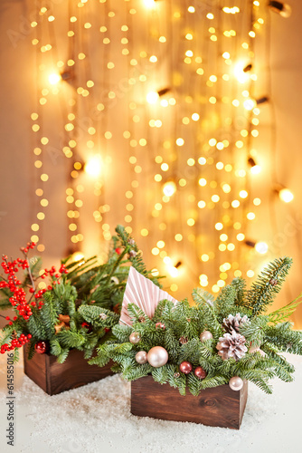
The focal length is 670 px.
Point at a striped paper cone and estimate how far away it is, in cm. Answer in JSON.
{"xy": [141, 295], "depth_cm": 134.8}
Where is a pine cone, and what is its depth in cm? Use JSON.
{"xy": [231, 346], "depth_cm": 118.9}
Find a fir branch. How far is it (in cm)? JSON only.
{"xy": [268, 285], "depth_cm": 129.8}
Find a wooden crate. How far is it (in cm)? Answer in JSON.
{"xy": [189, 404], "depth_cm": 122.8}
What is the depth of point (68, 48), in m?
1.795
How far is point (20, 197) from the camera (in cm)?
179.9
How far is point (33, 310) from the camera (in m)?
1.371
